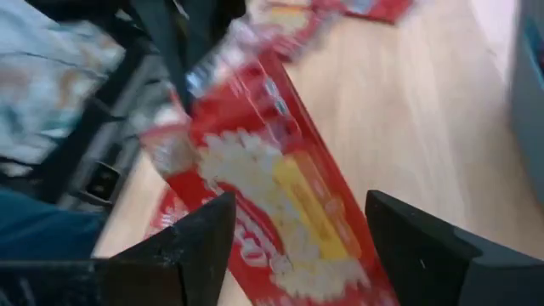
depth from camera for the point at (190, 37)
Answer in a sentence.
The range from the camera to the point at (190, 37) is 142 millimetres.
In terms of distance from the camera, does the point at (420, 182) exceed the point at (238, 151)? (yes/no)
Yes.
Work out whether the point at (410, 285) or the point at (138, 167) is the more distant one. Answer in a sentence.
Between the point at (410, 285) and the point at (138, 167), the one lying at greater depth is the point at (138, 167).
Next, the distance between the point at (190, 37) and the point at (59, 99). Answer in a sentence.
The distance of the point at (190, 37) from the point at (59, 99) is about 2260 millimetres.
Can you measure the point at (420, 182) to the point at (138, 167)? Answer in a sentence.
The distance separating the point at (420, 182) and the point at (138, 167) is roughly 343 millimetres.
